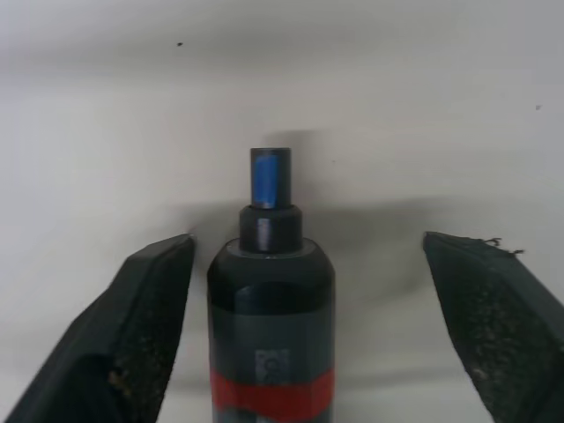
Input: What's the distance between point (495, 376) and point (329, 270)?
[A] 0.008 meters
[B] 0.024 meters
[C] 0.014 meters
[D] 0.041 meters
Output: D
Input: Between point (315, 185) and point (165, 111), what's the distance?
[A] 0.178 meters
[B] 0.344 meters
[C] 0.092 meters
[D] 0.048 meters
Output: D
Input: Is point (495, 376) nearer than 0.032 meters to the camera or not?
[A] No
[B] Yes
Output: A
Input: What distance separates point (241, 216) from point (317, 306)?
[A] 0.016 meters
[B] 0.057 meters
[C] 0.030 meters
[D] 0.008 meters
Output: C
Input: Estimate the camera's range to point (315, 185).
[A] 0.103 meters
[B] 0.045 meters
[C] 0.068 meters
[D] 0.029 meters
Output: A
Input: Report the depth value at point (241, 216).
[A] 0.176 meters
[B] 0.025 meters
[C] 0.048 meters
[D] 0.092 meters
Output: D
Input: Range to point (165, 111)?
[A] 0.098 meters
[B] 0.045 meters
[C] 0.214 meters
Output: A
